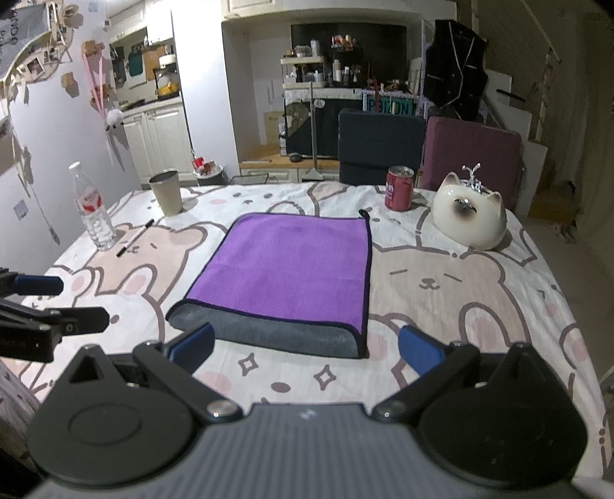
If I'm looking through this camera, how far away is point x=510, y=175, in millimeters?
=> 1659
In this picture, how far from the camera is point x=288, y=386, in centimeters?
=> 32.6
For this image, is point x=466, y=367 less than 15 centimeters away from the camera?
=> yep
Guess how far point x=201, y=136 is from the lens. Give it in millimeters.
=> 2137
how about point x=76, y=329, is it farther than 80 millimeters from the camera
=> yep
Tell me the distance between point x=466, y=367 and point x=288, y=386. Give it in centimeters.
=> 29.1
